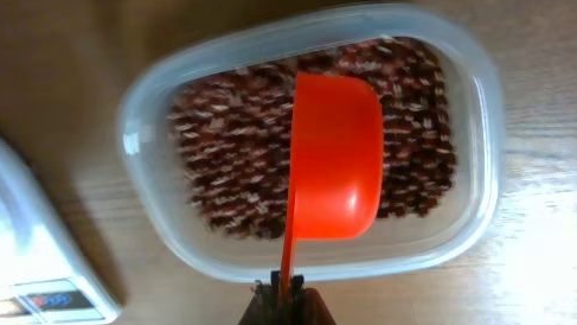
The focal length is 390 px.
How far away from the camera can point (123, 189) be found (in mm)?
284

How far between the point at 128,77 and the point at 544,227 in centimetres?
27.6

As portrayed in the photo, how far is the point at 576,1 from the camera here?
180 mm

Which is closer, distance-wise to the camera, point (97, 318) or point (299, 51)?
point (299, 51)

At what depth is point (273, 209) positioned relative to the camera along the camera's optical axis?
8.13 inches

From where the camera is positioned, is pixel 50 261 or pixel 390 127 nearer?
pixel 390 127

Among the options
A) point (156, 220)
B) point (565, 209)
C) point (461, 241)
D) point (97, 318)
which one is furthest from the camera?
point (97, 318)

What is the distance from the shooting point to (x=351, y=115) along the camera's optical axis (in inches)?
4.41

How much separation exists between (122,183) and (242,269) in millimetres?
134

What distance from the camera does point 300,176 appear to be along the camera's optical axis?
0.108 metres

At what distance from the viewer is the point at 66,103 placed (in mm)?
260

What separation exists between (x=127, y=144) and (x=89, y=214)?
0.161 metres

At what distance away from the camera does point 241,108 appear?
0.189m

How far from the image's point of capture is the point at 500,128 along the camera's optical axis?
14.4 cm

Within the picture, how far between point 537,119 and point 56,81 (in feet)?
0.965

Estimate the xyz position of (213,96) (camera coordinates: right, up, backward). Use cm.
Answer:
(-3.6, 3.2, -18.6)

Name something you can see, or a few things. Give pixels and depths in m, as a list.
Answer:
- orange scoop [334, 157]: 0.109 m
- tub [475, 131]: 0.149 m

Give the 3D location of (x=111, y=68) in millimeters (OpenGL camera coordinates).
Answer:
(-110, 59, -241)
